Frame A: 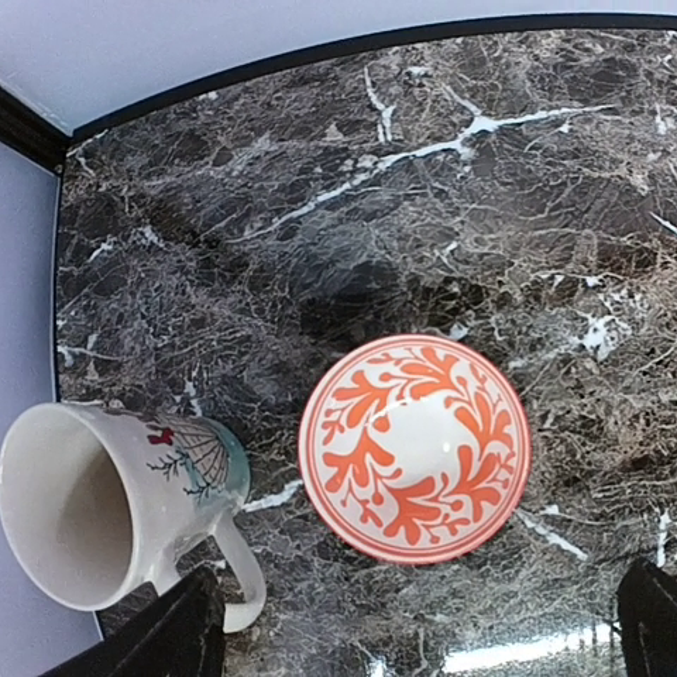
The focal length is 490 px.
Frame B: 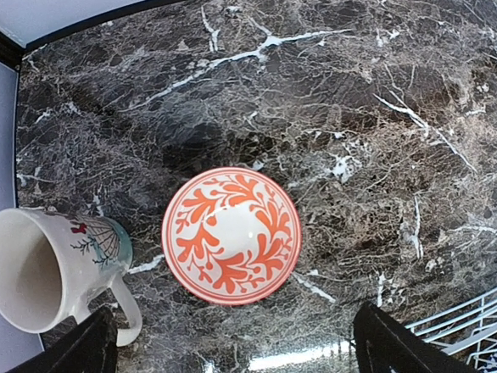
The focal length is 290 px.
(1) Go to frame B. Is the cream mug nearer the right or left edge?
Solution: left
